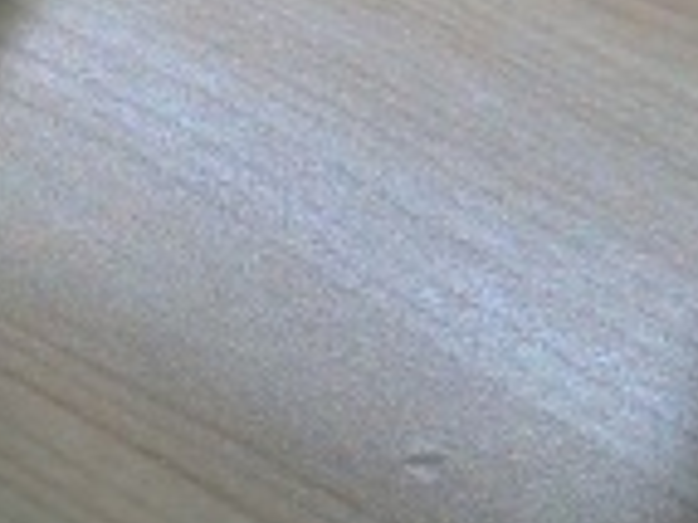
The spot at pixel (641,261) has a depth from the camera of 10.8cm.
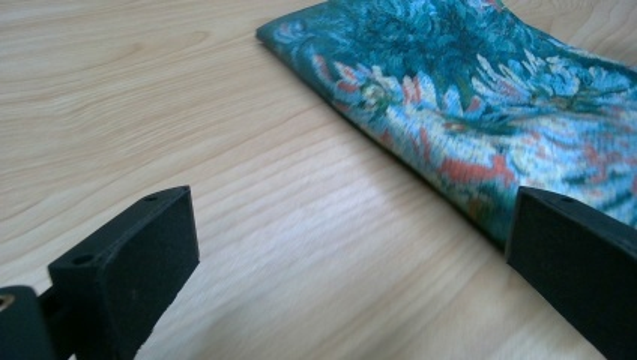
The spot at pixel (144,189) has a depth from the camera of 13.7cm.
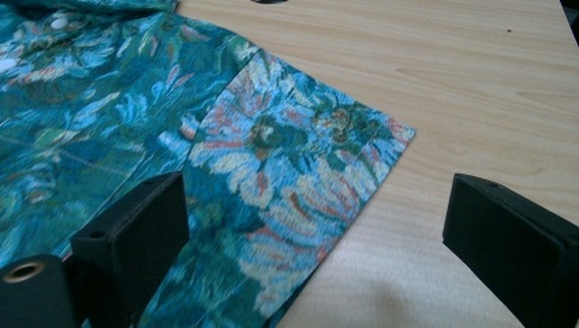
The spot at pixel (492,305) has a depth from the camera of 11.5cm.
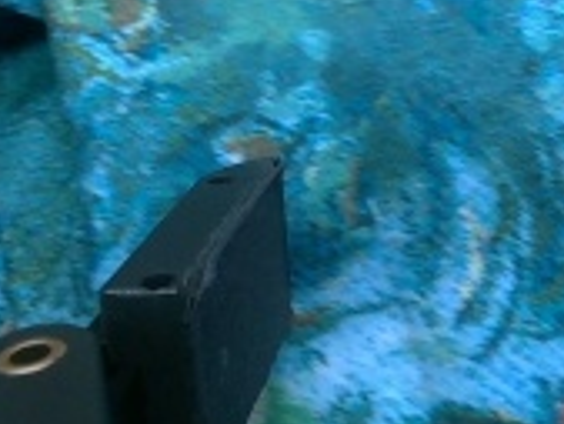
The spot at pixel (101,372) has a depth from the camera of 6.8cm.
